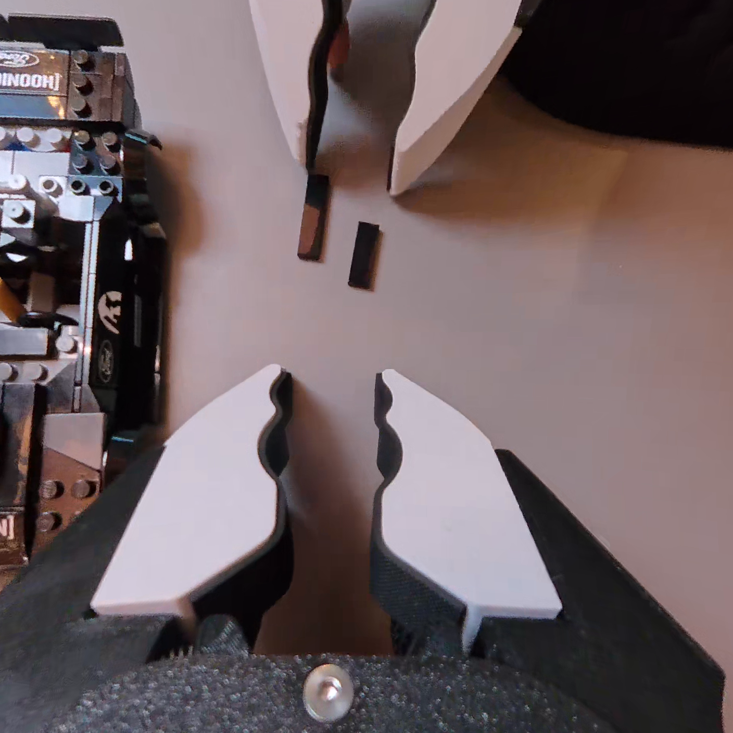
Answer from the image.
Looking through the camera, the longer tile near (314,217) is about 16 cm away.
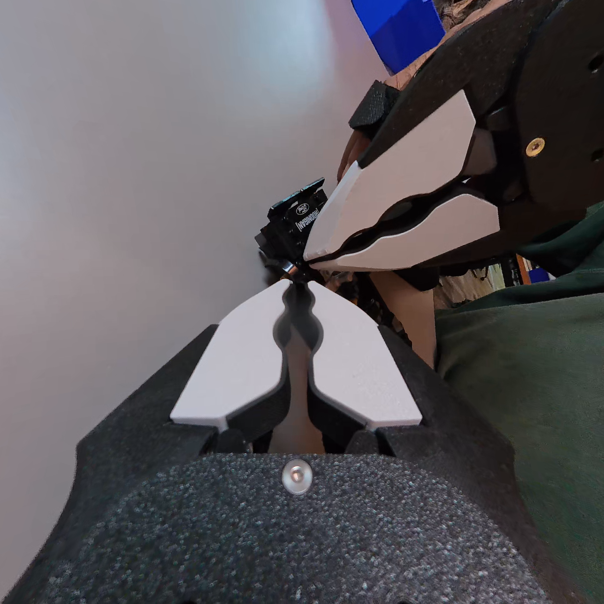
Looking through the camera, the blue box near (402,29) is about 43 cm away.
